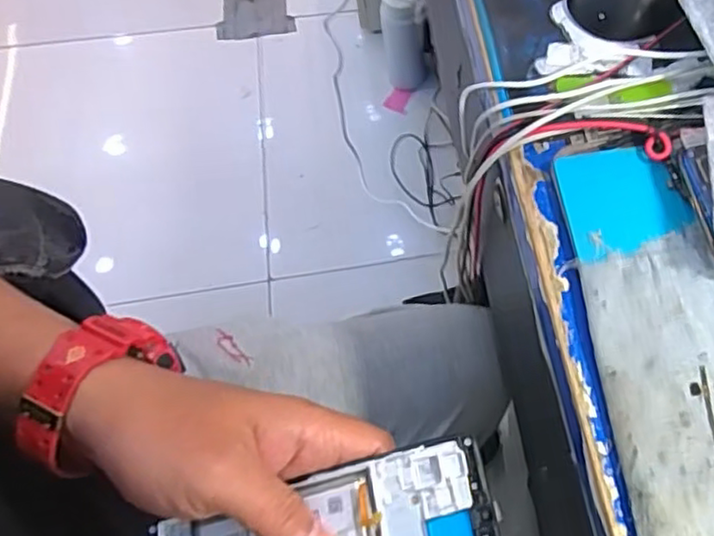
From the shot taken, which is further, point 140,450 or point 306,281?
point 306,281

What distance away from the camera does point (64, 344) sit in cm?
34.2

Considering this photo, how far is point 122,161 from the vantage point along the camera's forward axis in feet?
5.12

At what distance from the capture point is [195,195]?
5.096 feet

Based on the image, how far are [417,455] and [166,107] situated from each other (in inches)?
54.32

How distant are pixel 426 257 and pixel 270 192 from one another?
340 millimetres

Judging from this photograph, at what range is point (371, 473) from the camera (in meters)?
0.32

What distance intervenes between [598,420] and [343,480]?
0.13 meters

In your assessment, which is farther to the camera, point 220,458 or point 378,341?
point 378,341

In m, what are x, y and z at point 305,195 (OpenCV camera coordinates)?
(-0.094, -0.149, 1.304)

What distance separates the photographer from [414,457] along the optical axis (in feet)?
1.03

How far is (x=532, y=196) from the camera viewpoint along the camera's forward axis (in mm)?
378

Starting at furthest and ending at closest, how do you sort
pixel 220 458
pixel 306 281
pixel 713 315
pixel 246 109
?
pixel 246 109, pixel 306 281, pixel 713 315, pixel 220 458

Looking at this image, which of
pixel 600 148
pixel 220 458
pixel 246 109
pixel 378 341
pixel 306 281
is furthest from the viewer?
pixel 246 109

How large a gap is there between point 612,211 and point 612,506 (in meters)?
0.15

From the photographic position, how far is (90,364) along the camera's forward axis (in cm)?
33.4

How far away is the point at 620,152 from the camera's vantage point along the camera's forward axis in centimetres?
36.9

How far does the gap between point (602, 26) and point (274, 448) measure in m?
0.33

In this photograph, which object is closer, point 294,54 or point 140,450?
point 140,450

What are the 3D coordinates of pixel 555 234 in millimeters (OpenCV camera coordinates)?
(116, -19, 365)

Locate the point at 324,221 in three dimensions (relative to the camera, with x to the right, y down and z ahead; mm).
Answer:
(-56, -97, 1289)

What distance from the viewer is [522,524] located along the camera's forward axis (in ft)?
2.38

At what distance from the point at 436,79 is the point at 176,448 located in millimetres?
1158
